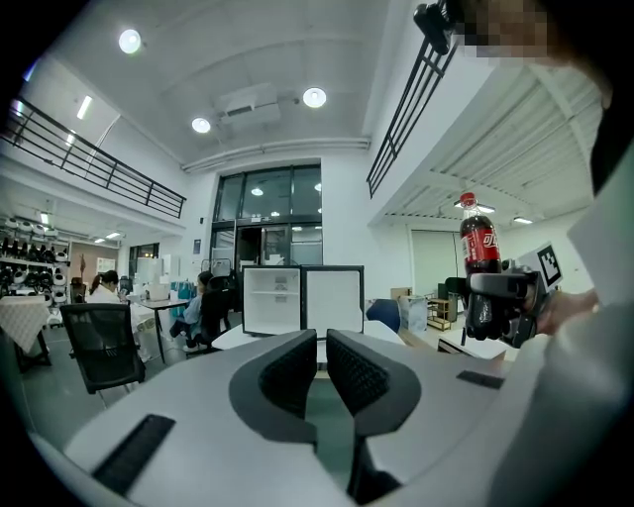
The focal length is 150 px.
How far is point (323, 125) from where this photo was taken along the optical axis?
345.0 cm

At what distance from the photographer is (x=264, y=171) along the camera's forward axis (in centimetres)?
445.2

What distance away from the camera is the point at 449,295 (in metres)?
3.020

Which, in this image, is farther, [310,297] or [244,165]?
[244,165]

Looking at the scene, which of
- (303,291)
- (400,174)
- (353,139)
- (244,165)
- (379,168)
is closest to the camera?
(303,291)

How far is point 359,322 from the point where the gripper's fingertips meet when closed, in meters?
0.897

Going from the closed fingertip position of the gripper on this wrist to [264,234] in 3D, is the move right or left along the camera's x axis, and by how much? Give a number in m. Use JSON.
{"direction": "left", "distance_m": 1.557}

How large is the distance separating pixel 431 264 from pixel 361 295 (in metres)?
3.941

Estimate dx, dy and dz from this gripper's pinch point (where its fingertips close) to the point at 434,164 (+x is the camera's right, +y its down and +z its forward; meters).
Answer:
(1.352, -1.109, 1.217)

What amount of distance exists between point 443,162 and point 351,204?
2456 mm

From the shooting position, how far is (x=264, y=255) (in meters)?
4.109

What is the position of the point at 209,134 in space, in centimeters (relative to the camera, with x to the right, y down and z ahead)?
(-324.8, -361.9, 313.2)

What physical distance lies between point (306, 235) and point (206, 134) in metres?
4.429

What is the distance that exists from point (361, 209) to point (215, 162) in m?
4.900

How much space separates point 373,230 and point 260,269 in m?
3.396

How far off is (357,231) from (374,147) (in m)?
2.277

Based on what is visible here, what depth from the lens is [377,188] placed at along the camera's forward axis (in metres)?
3.041

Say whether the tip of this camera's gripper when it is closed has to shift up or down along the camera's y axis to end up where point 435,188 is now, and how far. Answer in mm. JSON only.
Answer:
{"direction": "up", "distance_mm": 1227}

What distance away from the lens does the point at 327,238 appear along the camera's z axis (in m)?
3.778

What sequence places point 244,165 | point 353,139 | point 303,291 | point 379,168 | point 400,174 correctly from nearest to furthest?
point 303,291, point 400,174, point 379,168, point 353,139, point 244,165

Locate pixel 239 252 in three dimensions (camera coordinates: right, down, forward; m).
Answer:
(-2.385, -0.083, 4.205)

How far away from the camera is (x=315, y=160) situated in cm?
408.7

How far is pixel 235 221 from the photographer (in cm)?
418.1

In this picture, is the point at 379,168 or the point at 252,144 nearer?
the point at 379,168

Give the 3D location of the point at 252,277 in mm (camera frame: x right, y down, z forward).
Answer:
(-469, 164, 1002)

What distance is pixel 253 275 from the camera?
101.9 cm
